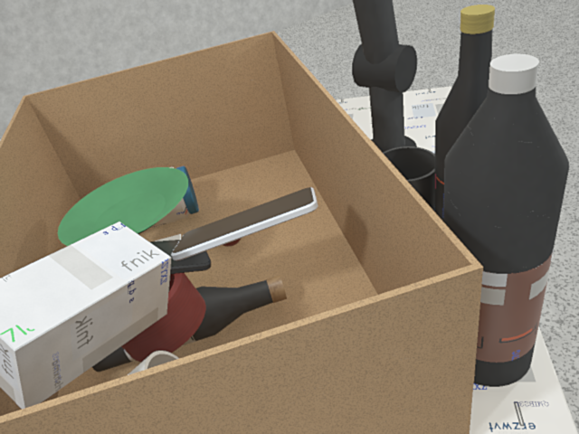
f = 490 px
At what distance from the camera does point <512, 174> appear? Roughly is fine.
=> 34 cm
At what distance from the camera does the bottle located at <507, 213> appear? Roughly is fine.
=> 36 cm
At what distance from the camera does the plate located at <125, 203> appear? Roughly is fine.
=> 61 cm
At what distance from the camera does the phone located at <245, 222> appear? Roughly is fine.
=> 50 cm
At what distance from the camera does point <308, 415> appear? Roughly is fine.
=> 36 cm
At what distance from the camera does the box located at <77, 310> appear? Roughly is fine.
=> 35 cm
i need the depth for point <480, 369>
Roughly is fine.
=> 47 cm
